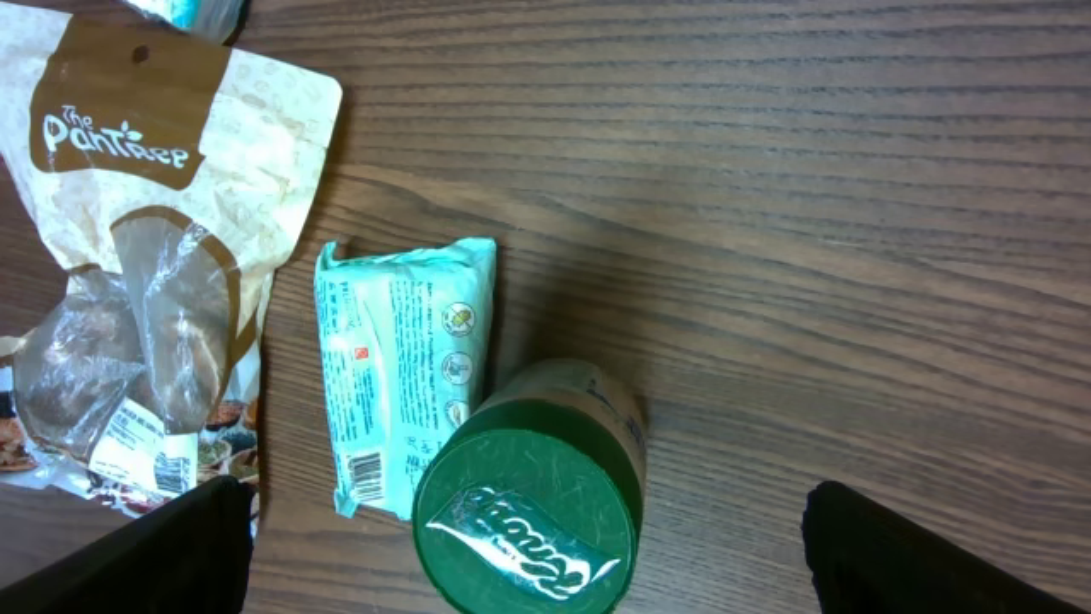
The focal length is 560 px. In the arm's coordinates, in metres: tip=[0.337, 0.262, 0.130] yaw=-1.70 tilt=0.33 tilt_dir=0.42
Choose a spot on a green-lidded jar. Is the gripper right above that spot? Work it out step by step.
Green-lidded jar: at (529, 512)
Where the gripper would land: (601, 341)
Gap right in the picture ≈ -0.012 m
Gap up in the picture ≈ -0.030 m
Picture right, in the arm's axes = (cos(yaw), sin(yaw)) = (cos(-1.70), sin(-1.70)) = (-0.129, -0.992)
Picture up, in the arm's axes = (-sin(yaw), cos(yaw)) = (0.992, -0.129)
Move = gap right × picture right + gap up × picture up = -0.012 × (-0.129, -0.992) + (-0.030) × (0.992, -0.129) = (-0.028, 0.016) m
New position = tip + move = (0.337, 0.262) + (-0.028, 0.016) = (0.309, 0.278) m
Length of the move = √((-0.028)² + 0.016²) = 0.032 m
Lined up (within 0.02 m)? 0.032 ≥ 0.02, so no
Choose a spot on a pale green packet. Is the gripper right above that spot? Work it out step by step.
Pale green packet: at (401, 377)
Where the gripper would land: (601, 341)
Gap right in the picture ≈ -0.078 m
Gap up in the picture ≈ -0.013 m
Picture right, in the arm's axes = (cos(yaw), sin(yaw)) = (cos(-1.70), sin(-1.70)) = (-0.129, -0.992)
Picture up, in the arm's axes = (-sin(yaw), cos(yaw)) = (0.992, -0.129)
Move = gap right × picture right + gap up × picture up = -0.078 × (-0.129, -0.992) + (-0.013) × (0.992, -0.129) = (-0.003, 0.079) m
New position = tip + move = (0.337, 0.262) + (-0.003, 0.079) = (0.334, 0.341) m
Length of the move = √((-0.003)² + 0.079²) = 0.079 m
Lined up (within 0.02 m)? 0.079 ≥ 0.02, so no
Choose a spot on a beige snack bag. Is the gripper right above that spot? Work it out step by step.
Beige snack bag: at (145, 254)
Where the gripper would land: (601, 341)
Gap right in the picture ≈ -0.186 m
Gap up in the picture ≈ 0.034 m
Picture right, in the arm's axes = (cos(yaw), sin(yaw)) = (cos(-1.70), sin(-1.70)) = (-0.129, -0.992)
Picture up, in the arm's axes = (-sin(yaw), cos(yaw)) = (0.992, -0.129)
Move = gap right × picture right + gap up × picture up = -0.186 × (-0.129, -0.992) + 0.034 × (0.992, -0.129) = (0.058, 0.180) m
New position = tip + move = (0.337, 0.262) + (0.058, 0.180) = (0.395, 0.442) m
Length of the move = √(0.058² + 0.180²) = 0.189 m
Lined up (within 0.02 m)? 0.189 ≥ 0.02, so no
